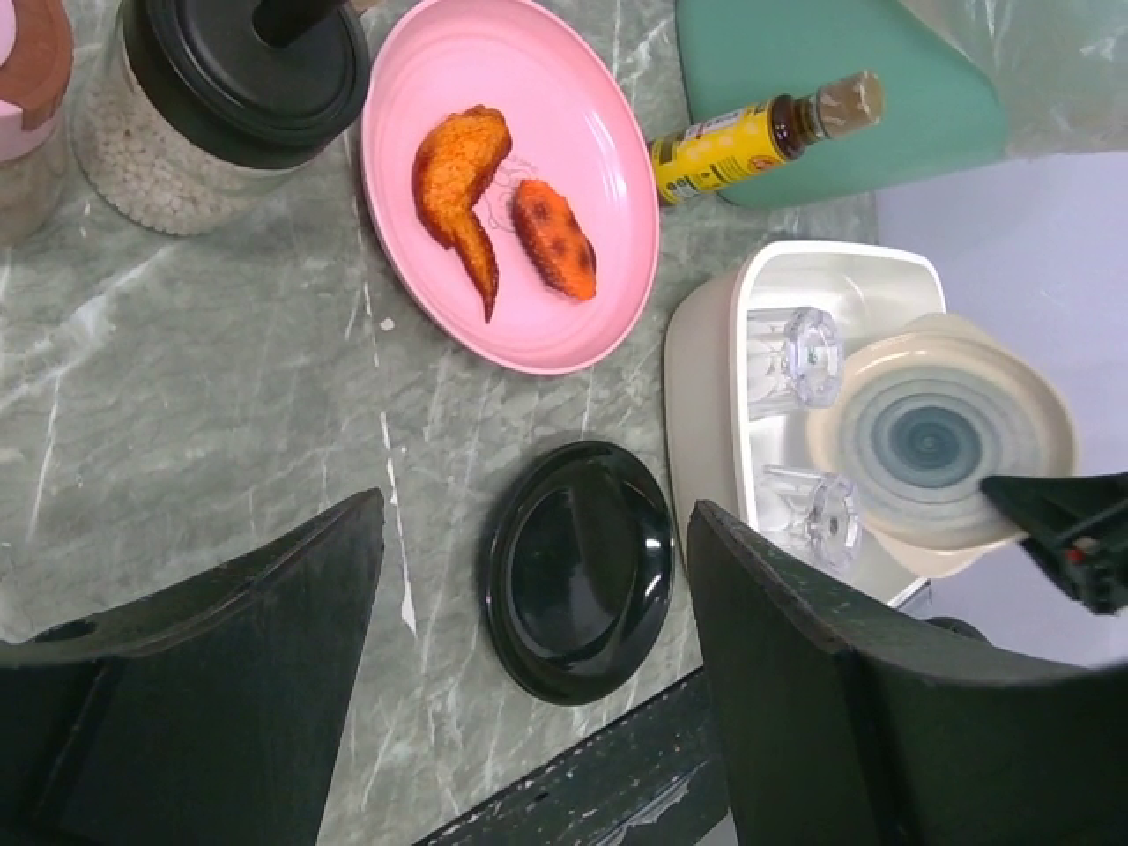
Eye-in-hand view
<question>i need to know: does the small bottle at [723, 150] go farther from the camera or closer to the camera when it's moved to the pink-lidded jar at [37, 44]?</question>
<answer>closer</answer>
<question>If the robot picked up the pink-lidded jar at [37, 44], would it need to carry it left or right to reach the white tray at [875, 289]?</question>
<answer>right</answer>
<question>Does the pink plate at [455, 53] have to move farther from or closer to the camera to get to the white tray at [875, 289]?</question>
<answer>farther</answer>
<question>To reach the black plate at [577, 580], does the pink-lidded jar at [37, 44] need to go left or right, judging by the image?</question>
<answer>right</answer>
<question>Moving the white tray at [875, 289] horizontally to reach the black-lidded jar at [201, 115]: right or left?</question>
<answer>left</answer>
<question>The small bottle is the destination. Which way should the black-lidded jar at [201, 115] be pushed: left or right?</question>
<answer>right</answer>
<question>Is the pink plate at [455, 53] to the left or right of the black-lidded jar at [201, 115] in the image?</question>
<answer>right</answer>
